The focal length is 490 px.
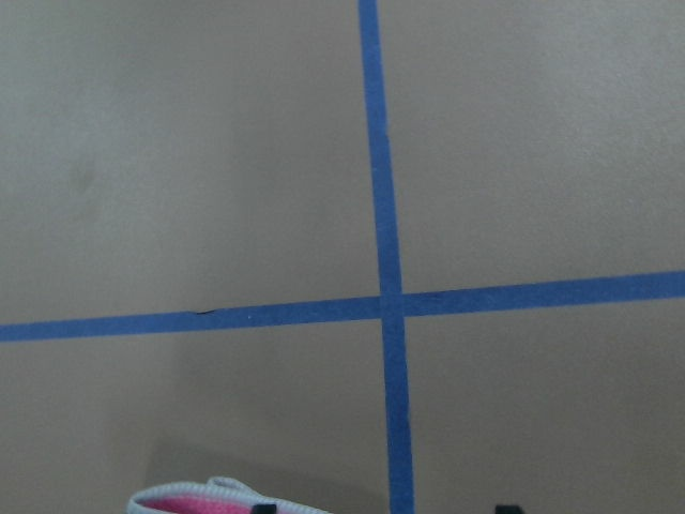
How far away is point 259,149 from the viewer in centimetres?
25.7

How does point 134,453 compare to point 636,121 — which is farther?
point 134,453

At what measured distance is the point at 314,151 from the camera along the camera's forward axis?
24.7 cm

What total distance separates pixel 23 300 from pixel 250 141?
162mm

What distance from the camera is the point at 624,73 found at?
209mm

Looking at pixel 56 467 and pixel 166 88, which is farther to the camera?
pixel 166 88

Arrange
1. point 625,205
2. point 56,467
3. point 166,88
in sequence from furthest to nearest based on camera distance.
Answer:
point 166,88
point 56,467
point 625,205

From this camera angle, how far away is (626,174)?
0.200 m

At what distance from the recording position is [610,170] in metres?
0.202

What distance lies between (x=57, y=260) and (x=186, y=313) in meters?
0.096

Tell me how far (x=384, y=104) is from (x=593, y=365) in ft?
0.484

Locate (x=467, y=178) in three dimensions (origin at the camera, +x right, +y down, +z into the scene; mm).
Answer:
(55, -34, 220)

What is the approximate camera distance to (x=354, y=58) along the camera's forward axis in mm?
252

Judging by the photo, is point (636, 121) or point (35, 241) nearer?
point (636, 121)

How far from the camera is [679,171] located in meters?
0.194

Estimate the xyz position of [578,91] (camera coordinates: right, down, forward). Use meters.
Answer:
(0.102, -0.071, 0.214)

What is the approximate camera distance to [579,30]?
220 mm

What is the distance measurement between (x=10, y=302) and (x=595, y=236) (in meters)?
0.310

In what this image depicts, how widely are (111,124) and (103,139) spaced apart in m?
0.010

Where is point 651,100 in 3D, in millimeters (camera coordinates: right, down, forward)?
(128, -64, 203)

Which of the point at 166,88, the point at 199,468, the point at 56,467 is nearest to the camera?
the point at 199,468

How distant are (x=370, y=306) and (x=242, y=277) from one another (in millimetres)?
67

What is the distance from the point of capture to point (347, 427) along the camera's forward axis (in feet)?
0.688
